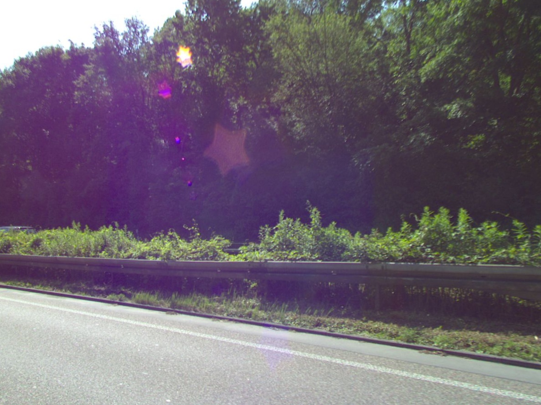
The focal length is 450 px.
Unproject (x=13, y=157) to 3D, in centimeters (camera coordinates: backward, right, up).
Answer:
(-4260, -2571, 455)

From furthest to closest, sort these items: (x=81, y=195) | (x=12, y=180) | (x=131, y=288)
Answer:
(x=12, y=180) > (x=81, y=195) > (x=131, y=288)

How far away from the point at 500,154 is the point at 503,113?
106 inches

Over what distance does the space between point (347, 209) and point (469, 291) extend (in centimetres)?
1890

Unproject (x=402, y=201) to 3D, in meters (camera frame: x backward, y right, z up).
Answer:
(-23.66, 6.31, 0.00)

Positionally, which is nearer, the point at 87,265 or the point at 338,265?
the point at 338,265

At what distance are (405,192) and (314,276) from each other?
58.1 ft

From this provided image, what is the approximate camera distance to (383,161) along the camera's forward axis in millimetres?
22373

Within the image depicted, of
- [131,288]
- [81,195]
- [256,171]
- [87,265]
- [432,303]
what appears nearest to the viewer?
[432,303]

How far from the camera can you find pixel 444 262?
651cm

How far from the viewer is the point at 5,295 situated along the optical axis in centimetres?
1006

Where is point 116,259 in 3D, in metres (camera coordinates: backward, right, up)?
(-9.53, -3.35, -1.22)

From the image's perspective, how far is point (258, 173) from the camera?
27317 millimetres

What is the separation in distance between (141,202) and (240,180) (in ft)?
32.1

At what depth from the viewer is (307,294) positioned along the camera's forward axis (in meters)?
7.90

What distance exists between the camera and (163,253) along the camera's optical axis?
32.6 feet

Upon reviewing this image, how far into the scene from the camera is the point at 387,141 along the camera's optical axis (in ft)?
82.3

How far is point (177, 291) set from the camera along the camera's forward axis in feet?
29.6

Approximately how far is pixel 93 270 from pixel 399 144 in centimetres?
2044

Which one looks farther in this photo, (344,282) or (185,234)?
(185,234)

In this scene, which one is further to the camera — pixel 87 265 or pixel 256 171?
pixel 256 171

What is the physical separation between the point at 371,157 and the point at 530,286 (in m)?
16.7

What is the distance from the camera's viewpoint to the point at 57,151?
4131 centimetres
